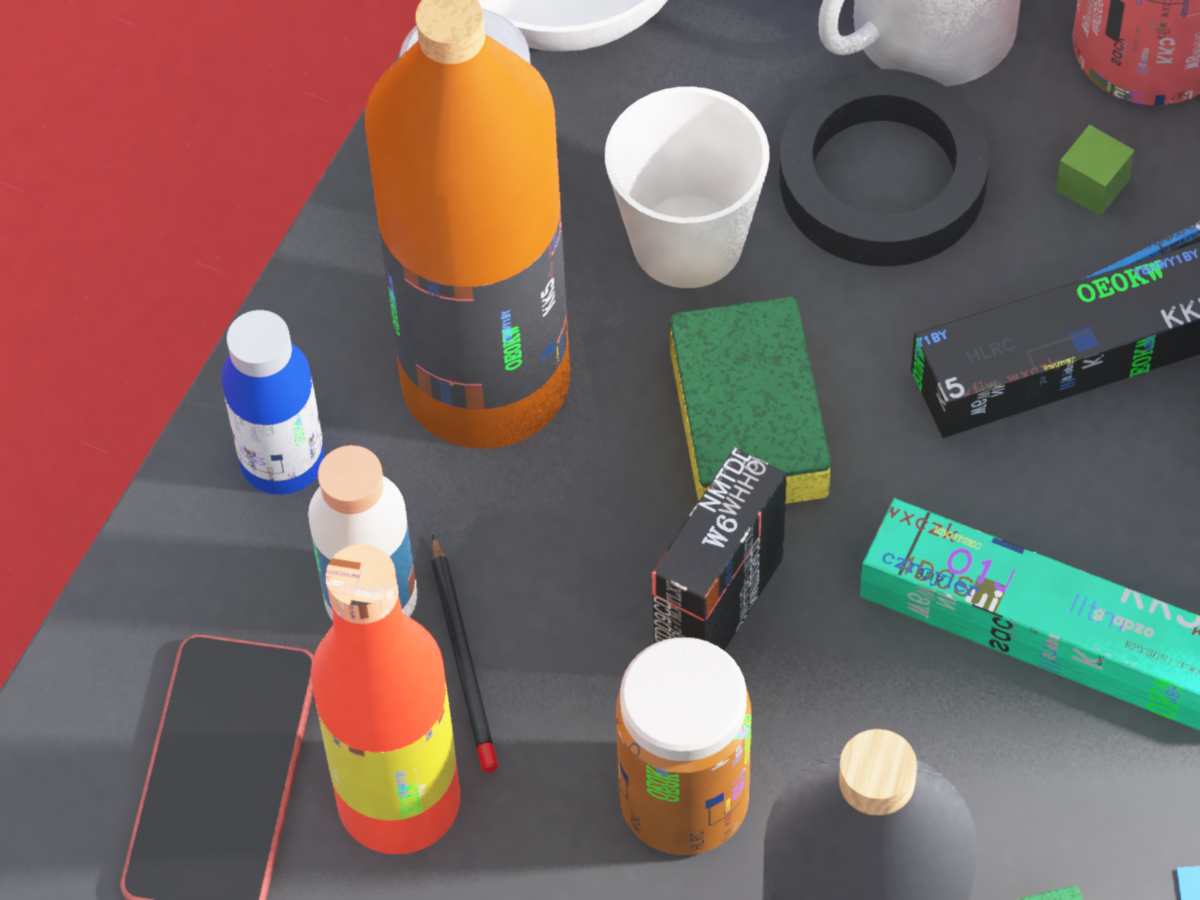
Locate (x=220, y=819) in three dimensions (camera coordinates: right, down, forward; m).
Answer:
(-0.183, 0.178, 1.792)

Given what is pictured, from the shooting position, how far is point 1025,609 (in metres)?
1.81

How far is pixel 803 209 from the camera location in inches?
76.45

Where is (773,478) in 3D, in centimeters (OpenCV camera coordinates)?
(8.3, 1.4, 178.7)

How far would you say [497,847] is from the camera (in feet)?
5.88

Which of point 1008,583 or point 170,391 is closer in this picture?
point 1008,583

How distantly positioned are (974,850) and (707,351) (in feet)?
1.41

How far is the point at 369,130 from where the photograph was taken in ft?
5.62

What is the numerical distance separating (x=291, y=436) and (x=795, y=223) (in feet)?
1.00

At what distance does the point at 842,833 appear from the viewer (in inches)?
58.60

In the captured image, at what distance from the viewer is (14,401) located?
2678 millimetres

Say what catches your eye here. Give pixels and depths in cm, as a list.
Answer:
- jar (683, 746): 168.3 cm
- sponge (750, 393): 187.3 cm

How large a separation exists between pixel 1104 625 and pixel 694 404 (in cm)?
23.5

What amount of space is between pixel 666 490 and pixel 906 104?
25.9cm

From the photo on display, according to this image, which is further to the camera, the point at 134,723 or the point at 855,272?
the point at 855,272

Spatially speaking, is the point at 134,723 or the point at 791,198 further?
the point at 791,198

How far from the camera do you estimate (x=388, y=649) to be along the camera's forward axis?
163.8 centimetres

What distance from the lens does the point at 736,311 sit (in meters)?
1.90
